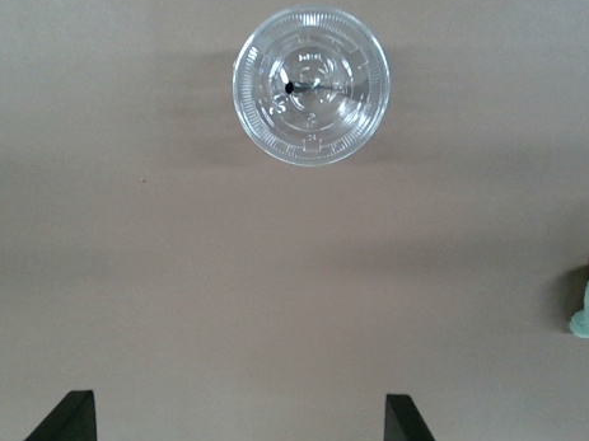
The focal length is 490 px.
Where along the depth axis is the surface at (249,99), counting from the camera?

around 31.0cm

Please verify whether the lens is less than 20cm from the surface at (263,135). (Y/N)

N

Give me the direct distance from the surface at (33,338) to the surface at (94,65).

around 30.2cm

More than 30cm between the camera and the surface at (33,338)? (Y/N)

Y

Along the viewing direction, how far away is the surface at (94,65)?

around 43.6cm

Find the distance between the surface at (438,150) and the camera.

around 46.8cm

